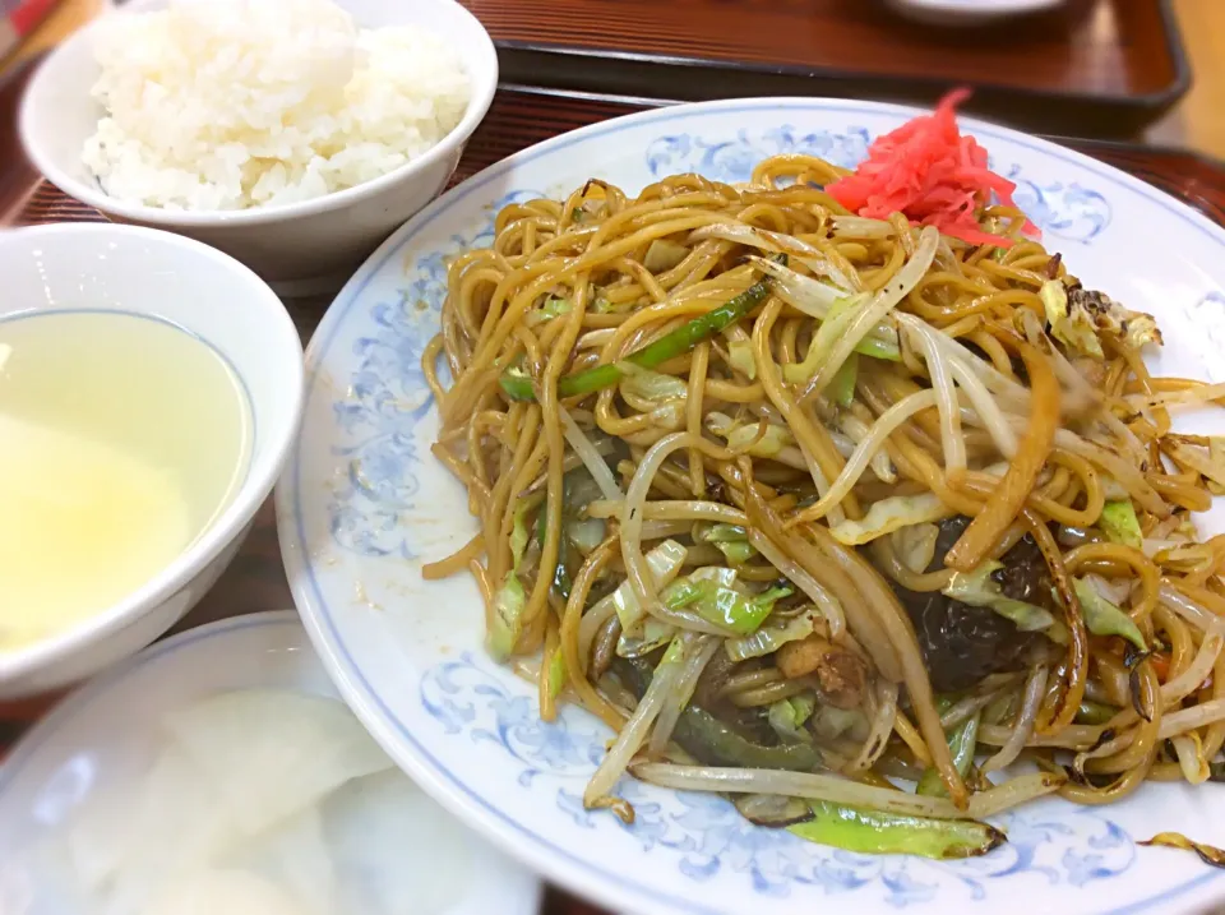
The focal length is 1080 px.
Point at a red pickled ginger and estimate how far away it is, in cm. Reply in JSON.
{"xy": [928, 176], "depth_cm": 29.7}
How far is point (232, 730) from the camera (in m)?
0.231
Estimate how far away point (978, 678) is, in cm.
23.5
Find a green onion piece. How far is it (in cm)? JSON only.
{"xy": [655, 349], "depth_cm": 24.3}
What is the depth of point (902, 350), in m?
0.234
